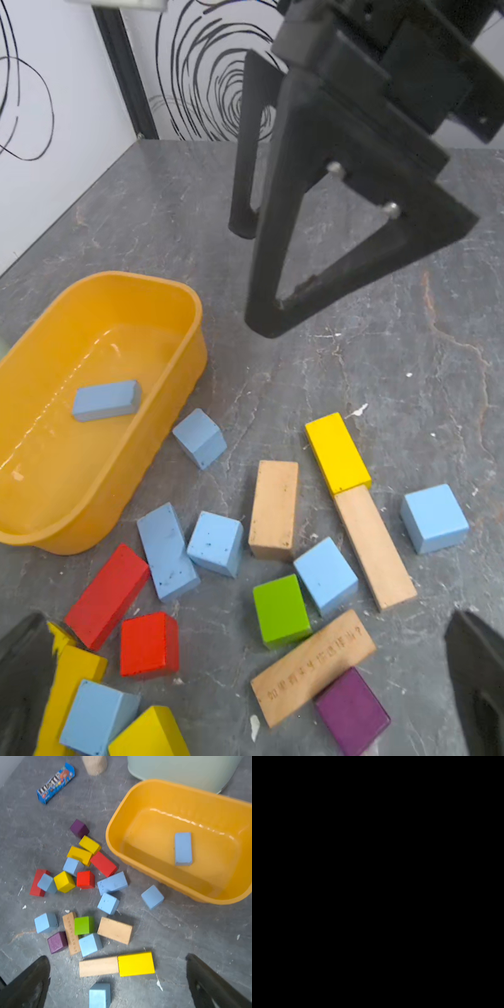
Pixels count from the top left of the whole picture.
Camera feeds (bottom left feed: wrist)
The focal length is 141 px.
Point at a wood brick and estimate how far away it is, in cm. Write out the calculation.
Location: (98, 966)
Endpoints: (79, 969), (118, 964)
Span in the image = √((118 - 79)² + (969 - 964)²) = 39 px
True span ≈ 7.4 cm
Depth = focal length · true span / span in the image = 141 · 7.4 / 39 = 26.8 cm
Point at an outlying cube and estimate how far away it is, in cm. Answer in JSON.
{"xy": [99, 994], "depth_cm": 23.0}
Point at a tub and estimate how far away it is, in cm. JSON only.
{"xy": [149, 821], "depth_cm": 32.0}
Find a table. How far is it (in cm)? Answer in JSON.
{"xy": [225, 941], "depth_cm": 23.5}
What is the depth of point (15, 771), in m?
0.50
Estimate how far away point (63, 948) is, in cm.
27.9
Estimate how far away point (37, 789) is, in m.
0.44
